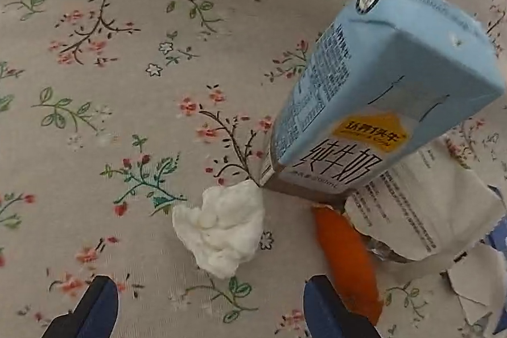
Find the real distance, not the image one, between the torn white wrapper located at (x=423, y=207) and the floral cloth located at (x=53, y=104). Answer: 0.205 metres
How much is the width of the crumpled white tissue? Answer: 0.040 metres
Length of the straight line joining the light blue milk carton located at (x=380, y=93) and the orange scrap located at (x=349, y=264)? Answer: 0.095 metres
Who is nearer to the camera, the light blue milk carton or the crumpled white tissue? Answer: the light blue milk carton
